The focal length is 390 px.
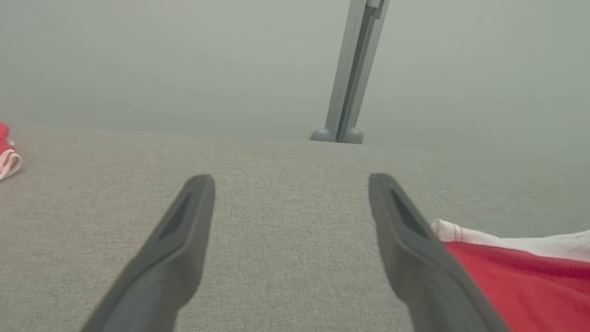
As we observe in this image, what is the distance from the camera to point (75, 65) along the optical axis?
2.220 feet

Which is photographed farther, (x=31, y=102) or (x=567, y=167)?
(x=31, y=102)

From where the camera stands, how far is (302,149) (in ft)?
1.495

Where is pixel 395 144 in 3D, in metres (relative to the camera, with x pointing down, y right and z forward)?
(-0.049, 0.225, 0.868)

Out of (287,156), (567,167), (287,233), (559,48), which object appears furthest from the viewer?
(559,48)

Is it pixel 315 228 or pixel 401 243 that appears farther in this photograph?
pixel 315 228

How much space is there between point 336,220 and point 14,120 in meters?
0.686

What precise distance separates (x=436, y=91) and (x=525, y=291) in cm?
61.5

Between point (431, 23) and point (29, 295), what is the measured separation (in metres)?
0.742

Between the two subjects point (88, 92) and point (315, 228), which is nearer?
point (315, 228)

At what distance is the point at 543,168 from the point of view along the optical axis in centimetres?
51.4

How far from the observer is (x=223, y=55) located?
70.5 centimetres

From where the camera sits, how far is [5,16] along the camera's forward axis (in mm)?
618

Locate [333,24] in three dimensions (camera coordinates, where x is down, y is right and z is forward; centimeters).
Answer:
(-25.9, 7.1, 70.2)

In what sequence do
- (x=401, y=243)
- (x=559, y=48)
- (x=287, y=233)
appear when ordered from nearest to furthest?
(x=401, y=243) < (x=287, y=233) < (x=559, y=48)

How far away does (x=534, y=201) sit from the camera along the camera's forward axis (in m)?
0.421

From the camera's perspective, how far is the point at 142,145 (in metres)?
0.411

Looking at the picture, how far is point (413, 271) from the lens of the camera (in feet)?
0.257

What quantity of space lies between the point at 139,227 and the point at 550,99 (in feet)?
2.978

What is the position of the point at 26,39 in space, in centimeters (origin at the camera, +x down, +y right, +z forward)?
(-21.3, -45.4, 64.2)

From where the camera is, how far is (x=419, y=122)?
2.788ft

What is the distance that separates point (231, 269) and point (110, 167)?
174 mm

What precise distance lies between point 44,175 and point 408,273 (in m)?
0.358
